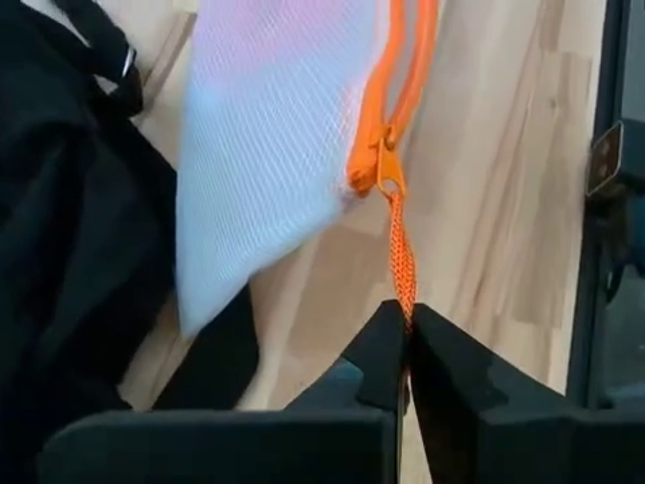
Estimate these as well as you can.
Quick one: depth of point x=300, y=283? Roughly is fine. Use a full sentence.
The z-distance from the camera to point x=300, y=283 is 318 millimeters.
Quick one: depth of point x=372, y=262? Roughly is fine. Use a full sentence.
The z-distance from the camera to point x=372, y=262 is 316 millimeters.
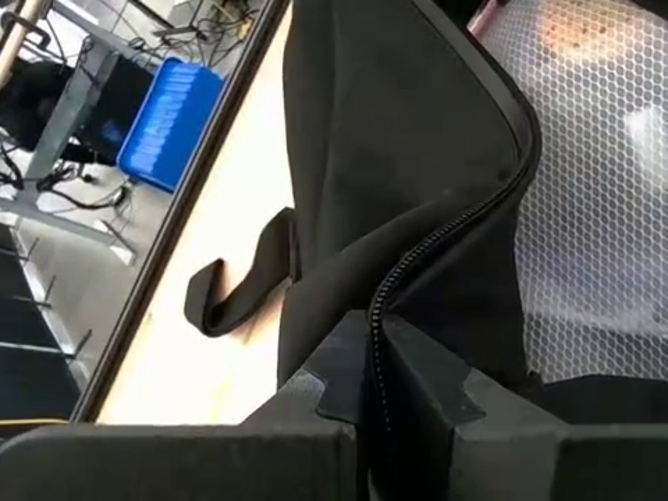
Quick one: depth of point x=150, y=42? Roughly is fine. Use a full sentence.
The z-distance from the camera to point x=150, y=42 is 3085 millimeters.
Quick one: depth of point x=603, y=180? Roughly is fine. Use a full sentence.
The z-distance from the camera to point x=603, y=180 is 201 millimeters.
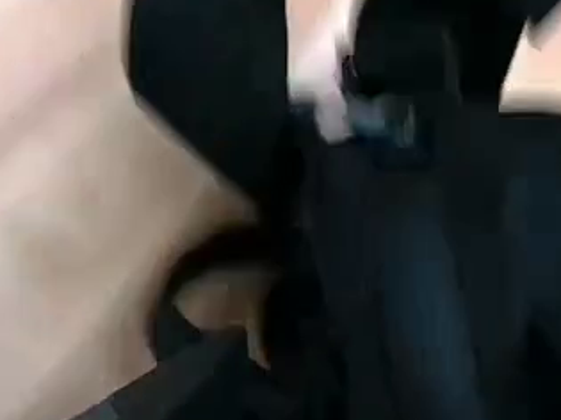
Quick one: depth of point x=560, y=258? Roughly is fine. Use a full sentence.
The z-distance from the camera to point x=560, y=258 is 111 millimeters.
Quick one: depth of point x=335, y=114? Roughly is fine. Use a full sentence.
The z-distance from the camera to point x=335, y=114 is 154 millimeters.
